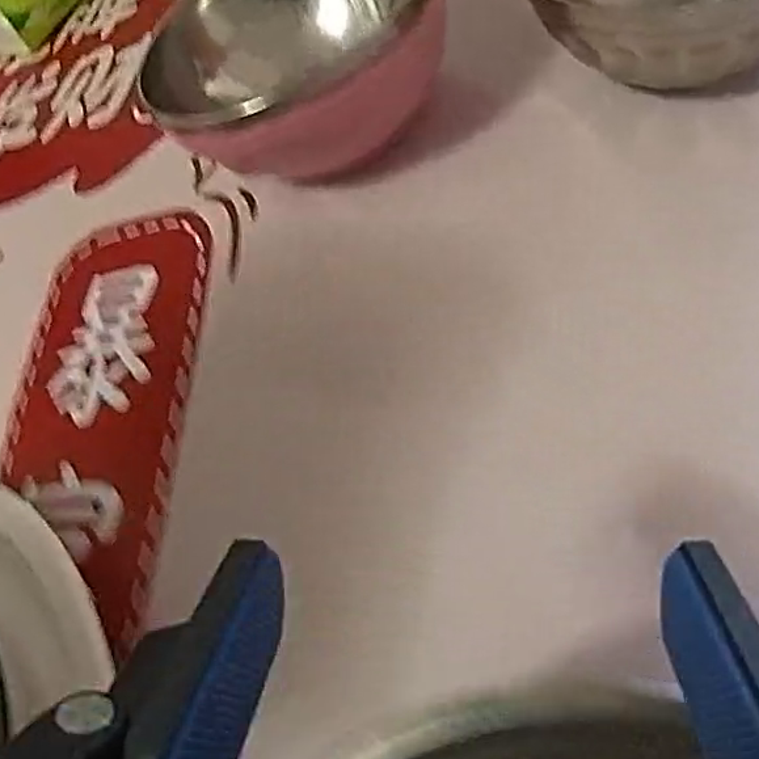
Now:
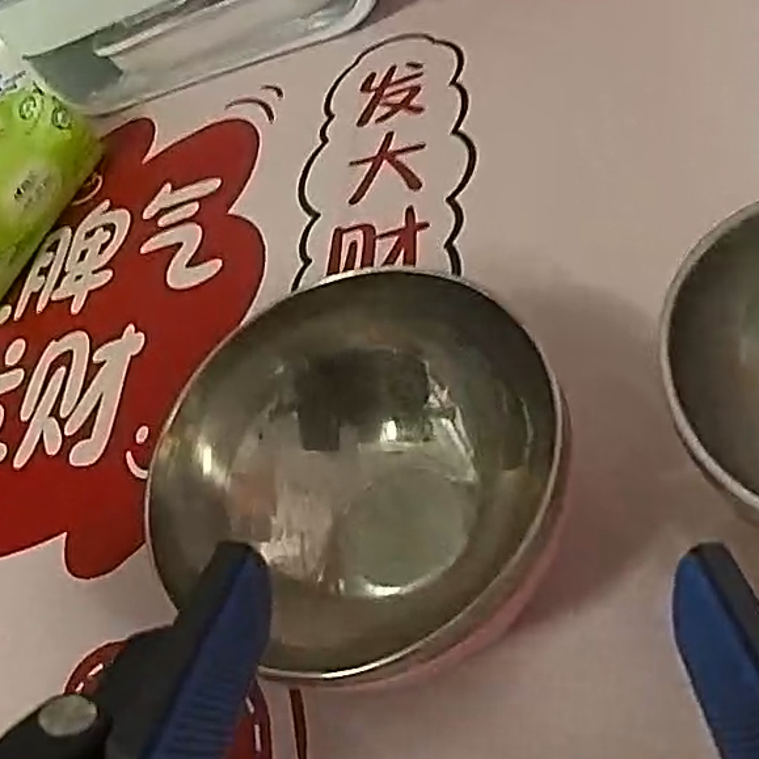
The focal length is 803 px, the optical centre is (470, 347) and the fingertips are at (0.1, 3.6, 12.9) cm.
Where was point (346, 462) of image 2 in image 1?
[290, 35]
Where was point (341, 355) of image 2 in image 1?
out of view
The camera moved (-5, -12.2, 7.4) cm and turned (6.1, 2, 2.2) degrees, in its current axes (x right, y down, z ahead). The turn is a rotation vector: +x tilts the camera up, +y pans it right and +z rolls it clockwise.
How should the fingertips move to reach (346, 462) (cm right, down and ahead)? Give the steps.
Same point in image 1: (290, 35)
Lens distortion: too large to triangulate
Depth ≈ 23.4 cm
Right of the camera = (x - centre x) × depth / focal length = (346 - 470) × 23.4 / 803 = -3.6 cm
Down from the camera = (y - centre y) × depth / focal length = (462 - 347) × 23.4 / 803 = 3.4 cm
Offset = (right, down, depth) - fingertips = (-3.6, 3.4, 23.4) - (0.1, 3.6, 12.9) = (-3.7, -0.2, 10.5) cm
If I closed now, would that point be between the fingertips? no
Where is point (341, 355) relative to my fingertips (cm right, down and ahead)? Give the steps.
Same point in image 1: out of view, so can't triangulate
Depth ≈ 23.3 cm
Right of the camera = (x - centre x) × depth / focal length = (341 - 470) × 23.3 / 803 = -3.7 cm
Down from the camera = (y - centre y) × depth / focal length = (355 - 347) × 23.3 / 803 = 0.2 cm
Offset = (right, down, depth) - fingertips = (-3.7, 0.2, 23.3) - (0.1, 3.6, 12.9) = (-3.8, -3.4, 10.4) cm
If I closed now, would that point be between the fingertips? no
